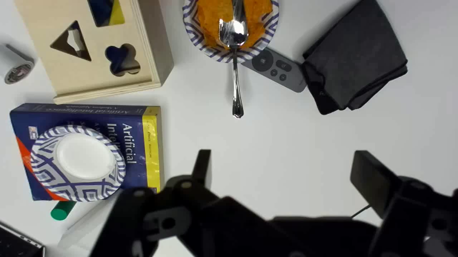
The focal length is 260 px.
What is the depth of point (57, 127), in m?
0.428
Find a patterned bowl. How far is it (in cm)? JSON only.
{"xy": [191, 27], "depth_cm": 41.1}
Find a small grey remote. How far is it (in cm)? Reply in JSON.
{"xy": [279, 70], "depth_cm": 48.1}
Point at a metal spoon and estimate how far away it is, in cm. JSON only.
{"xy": [236, 85], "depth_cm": 45.5}
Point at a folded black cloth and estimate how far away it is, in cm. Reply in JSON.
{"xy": [361, 54], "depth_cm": 47.0}
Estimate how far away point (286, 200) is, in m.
0.624
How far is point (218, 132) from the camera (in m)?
0.533
